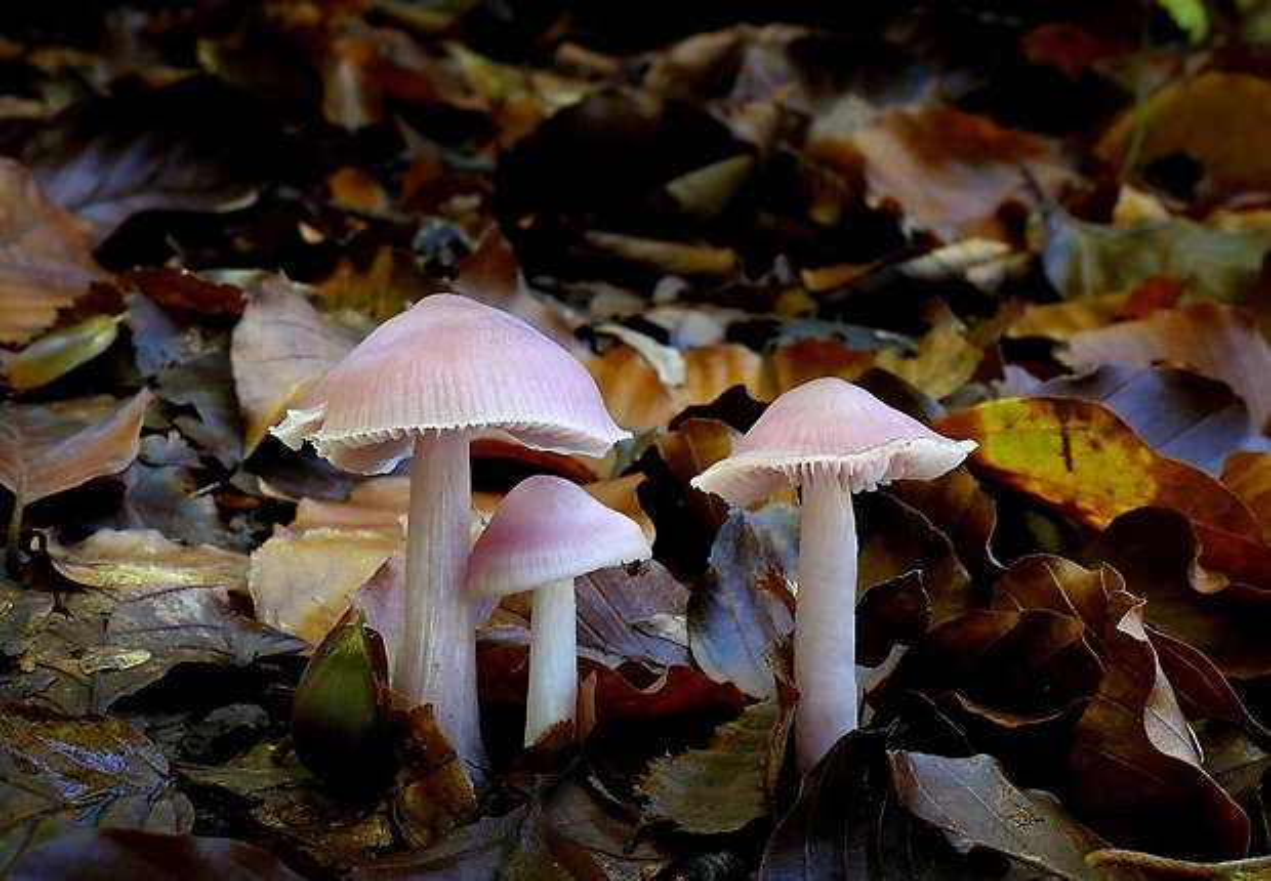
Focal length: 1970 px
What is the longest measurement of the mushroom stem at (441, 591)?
About 5.0 centimetres.
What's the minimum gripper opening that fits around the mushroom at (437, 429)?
About 4.9 centimetres across.
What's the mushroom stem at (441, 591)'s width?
0.8 centimetres
